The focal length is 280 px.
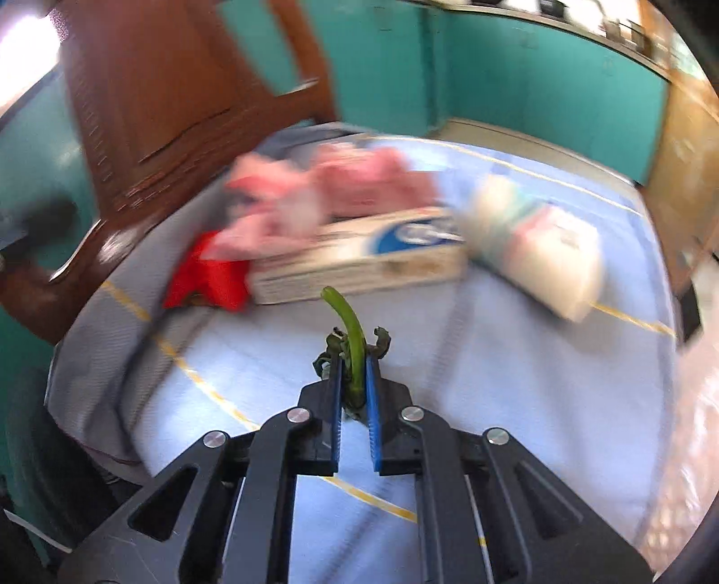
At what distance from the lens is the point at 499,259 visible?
143mm

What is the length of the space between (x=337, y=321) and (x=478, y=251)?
0.096m

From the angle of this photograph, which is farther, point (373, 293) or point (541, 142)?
point (541, 142)

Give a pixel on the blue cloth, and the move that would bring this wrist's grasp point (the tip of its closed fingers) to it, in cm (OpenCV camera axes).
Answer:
[517,382], offset (8.2, 1.1, -1.0)

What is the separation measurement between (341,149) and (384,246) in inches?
4.15

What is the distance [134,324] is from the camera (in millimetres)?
148

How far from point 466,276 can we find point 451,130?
1.500 metres

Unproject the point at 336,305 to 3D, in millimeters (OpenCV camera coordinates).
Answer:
(-8, 6, 116)

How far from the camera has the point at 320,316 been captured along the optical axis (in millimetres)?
170

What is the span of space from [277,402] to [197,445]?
0.083 metres

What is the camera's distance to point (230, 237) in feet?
0.422

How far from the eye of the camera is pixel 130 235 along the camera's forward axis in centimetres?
14.8

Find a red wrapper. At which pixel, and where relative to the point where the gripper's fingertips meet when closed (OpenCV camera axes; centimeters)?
(207, 279), offset (-10.2, -4.5, 4.0)

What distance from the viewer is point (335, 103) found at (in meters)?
0.287

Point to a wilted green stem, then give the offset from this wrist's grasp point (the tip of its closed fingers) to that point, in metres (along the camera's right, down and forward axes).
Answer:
[348, 324], offset (-0.004, -0.023, -0.016)

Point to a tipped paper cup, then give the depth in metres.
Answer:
(535, 252), 0.125 metres

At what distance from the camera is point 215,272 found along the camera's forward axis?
0.541 feet

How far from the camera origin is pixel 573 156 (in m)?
1.037

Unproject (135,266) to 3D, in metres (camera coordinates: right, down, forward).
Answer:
(-0.158, -0.018, 0.150)

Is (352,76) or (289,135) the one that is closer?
(289,135)
